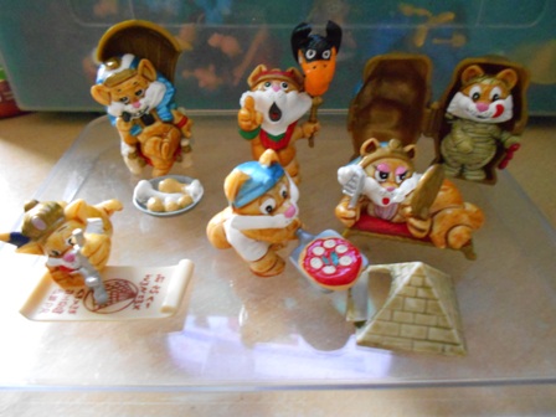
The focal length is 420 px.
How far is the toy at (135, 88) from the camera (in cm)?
15.0
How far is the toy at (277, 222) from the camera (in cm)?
10.7
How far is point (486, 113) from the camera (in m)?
0.139
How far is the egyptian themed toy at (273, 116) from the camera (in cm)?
14.4
